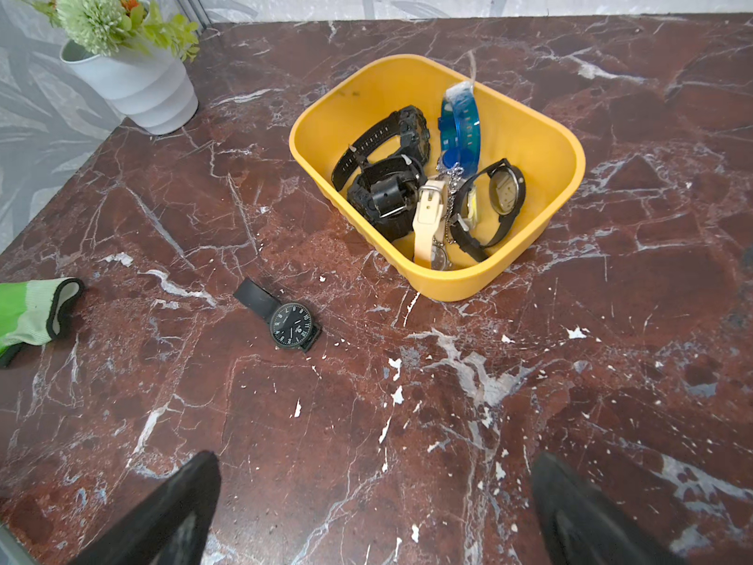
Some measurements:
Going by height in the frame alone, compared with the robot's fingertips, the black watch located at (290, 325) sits higher.
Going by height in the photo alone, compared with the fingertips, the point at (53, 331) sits higher.
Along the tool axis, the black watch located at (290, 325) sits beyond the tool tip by 17.7 centimetres.
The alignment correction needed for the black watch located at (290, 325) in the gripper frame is 7.6 centimetres left and 7.0 centimetres down.
